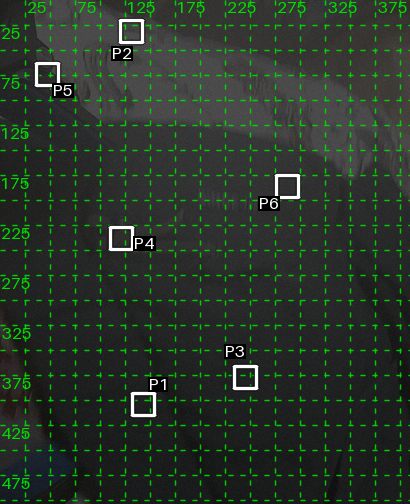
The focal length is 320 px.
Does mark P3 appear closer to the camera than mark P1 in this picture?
No.
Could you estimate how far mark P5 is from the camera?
About 0.071 metres.
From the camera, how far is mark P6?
About 0.235 metres.
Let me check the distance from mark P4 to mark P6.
About 0.157 metres.
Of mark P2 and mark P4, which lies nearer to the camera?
Mark P4.
